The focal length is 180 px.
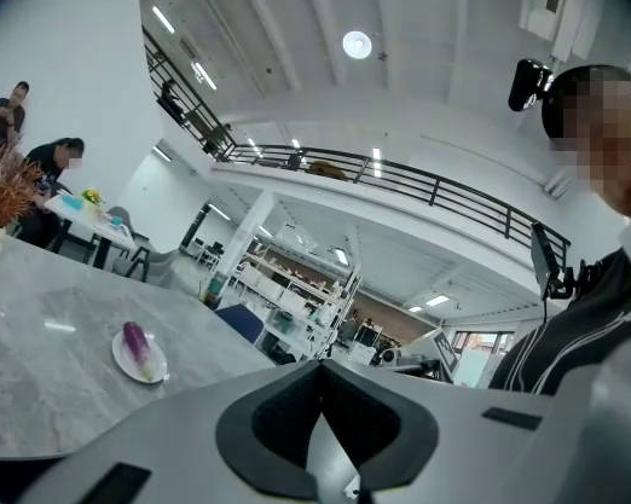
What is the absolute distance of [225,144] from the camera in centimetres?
464.2

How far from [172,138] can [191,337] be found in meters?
4.965

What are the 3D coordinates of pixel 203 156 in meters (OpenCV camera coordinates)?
(-2.887, -2.545, 4.135)

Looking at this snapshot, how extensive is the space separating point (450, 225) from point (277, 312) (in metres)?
2.808

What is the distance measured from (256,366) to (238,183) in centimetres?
408.2

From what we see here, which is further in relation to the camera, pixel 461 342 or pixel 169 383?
pixel 461 342

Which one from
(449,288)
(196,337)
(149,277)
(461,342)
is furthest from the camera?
(461,342)

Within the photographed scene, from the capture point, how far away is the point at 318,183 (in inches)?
117.94

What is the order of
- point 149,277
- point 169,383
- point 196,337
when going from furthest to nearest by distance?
point 149,277
point 196,337
point 169,383

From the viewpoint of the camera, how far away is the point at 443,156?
322.5 cm

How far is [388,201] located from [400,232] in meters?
0.484

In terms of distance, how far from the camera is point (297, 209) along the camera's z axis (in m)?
4.360

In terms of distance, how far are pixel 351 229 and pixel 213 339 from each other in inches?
130.07

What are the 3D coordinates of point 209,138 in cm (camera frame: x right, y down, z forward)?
(-285.5, -315.8, 424.9)

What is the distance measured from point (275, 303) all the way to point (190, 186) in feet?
16.612

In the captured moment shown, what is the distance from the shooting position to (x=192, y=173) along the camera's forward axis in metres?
4.966

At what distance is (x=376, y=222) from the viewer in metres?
2.591

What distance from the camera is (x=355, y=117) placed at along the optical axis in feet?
13.609

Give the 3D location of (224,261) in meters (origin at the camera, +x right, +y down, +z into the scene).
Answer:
(-1.624, 0.151, 3.064)

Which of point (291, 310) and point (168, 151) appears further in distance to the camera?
point (168, 151)

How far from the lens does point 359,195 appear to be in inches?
105.42

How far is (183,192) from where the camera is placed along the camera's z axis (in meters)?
4.953

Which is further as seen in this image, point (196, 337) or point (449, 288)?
point (449, 288)
